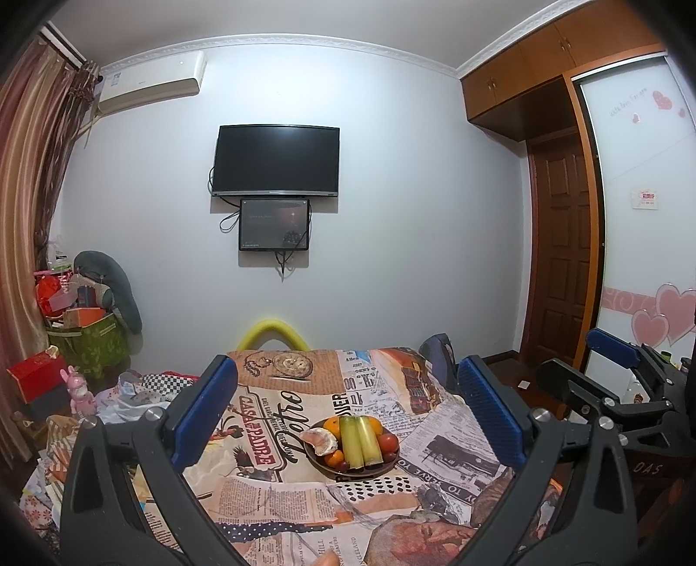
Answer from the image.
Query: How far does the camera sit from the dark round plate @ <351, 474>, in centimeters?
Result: 38.2
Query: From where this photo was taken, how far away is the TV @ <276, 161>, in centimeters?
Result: 136.8
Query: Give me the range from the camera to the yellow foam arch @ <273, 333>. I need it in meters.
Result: 1.531
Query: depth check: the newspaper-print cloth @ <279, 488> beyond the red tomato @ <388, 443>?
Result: no
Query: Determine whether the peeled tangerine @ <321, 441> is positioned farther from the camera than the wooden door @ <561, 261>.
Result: no
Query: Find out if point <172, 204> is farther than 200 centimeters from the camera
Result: no
